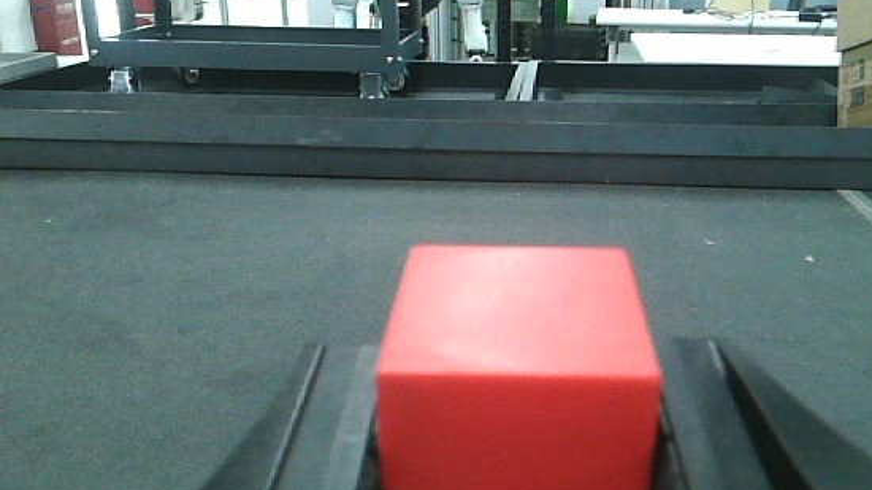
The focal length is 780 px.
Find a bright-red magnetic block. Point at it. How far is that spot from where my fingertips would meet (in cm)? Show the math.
Where the fingertips would meet: at (509, 373), depth ≈ 12.0 cm
Bright-red magnetic block: at (519, 376), depth ≈ 8.6 cm
Ahead = object depth - fingertip depth = 8.6 - 12.0 = -3.4 cm
Right of the fingertips ≈ 0.1 cm
Down from the fingertips ≈ -0.8 cm
Total distance = sqrt(ahead^2 + right^2 + down^2) = sqrt((-3.4)^2 + 0.1^2 + (-0.8)^2) = 3.5 cm
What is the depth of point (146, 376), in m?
0.565
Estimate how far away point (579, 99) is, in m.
1.719
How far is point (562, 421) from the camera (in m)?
0.088
